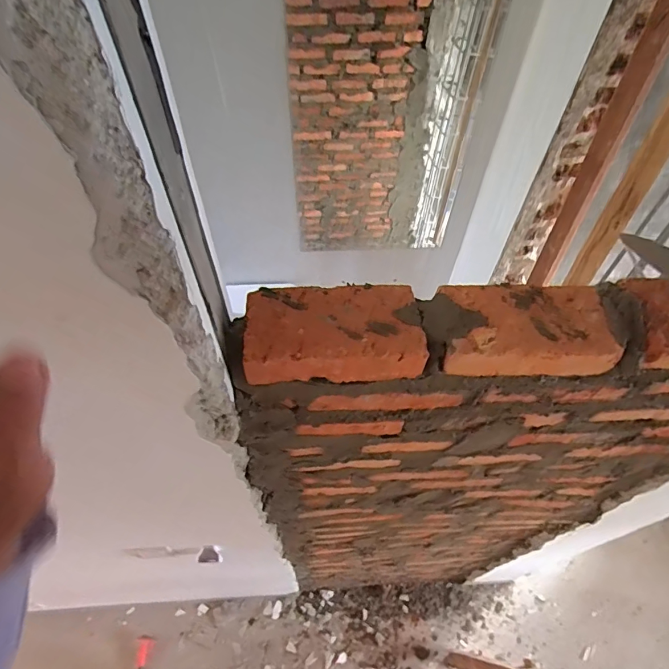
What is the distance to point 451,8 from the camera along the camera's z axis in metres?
2.03

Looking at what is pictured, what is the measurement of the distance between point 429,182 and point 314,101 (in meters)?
0.77

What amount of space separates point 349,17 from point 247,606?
2.66 m

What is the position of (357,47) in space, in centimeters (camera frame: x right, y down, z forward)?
(11.4, -142.3, 219.6)

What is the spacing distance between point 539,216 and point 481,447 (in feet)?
3.25

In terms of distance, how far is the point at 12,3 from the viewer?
18.0 cm

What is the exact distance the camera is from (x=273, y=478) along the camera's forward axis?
742mm

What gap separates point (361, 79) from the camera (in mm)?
2288

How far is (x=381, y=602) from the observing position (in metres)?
1.86

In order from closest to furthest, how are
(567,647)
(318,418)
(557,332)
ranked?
(557,332)
(318,418)
(567,647)

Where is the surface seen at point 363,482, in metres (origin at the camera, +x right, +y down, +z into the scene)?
(0.050, 0.257, 0.769)

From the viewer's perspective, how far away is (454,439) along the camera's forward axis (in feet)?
2.08

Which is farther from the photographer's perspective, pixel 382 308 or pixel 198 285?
pixel 382 308

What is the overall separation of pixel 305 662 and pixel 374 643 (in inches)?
11.18

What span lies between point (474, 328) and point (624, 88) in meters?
0.89

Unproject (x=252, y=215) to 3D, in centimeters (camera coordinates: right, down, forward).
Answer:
(-32.0, -46.7, 173.4)

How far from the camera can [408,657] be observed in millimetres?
1767

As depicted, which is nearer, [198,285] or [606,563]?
[198,285]

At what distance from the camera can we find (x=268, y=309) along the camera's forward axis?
0.48m

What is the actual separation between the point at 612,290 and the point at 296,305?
14.33 inches

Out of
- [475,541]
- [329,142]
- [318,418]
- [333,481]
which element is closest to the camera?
[318,418]

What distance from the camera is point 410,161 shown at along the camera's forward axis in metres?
2.69

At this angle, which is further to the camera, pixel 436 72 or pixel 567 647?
pixel 436 72
